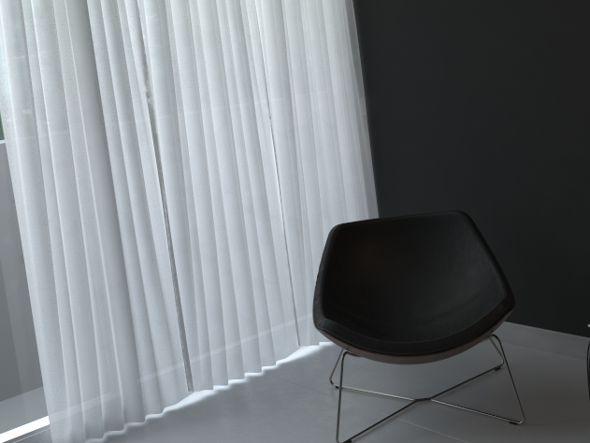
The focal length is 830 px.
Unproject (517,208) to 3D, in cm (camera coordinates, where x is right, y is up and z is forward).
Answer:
(99, 5, 364)

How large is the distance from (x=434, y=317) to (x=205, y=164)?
118cm

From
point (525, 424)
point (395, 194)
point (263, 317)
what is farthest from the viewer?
point (395, 194)

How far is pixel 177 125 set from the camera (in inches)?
138

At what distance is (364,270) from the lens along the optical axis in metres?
3.55

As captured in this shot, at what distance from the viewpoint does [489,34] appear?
354cm

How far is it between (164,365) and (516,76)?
6.41 feet

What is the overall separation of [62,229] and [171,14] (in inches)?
39.4

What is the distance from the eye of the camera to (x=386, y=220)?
3613 millimetres

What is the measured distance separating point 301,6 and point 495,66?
3.32 ft

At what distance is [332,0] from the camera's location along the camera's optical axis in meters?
4.07

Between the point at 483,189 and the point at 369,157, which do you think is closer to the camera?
the point at 483,189

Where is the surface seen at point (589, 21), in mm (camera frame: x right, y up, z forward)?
(1168, 791, 3145)

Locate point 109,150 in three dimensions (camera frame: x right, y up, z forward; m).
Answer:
(-0.76, 0.30, 3.43)

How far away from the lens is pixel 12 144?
124 inches

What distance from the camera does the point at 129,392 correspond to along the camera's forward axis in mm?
3555

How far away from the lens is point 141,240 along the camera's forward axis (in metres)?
3.53

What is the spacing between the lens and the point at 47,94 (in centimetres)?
326

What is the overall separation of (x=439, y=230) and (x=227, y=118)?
1.06 meters

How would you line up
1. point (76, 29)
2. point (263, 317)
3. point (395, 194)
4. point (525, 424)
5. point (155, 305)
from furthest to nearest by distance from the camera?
1. point (395, 194)
2. point (263, 317)
3. point (155, 305)
4. point (76, 29)
5. point (525, 424)

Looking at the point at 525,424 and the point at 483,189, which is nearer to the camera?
the point at 525,424

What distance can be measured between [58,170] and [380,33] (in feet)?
5.62

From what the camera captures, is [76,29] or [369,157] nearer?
[76,29]
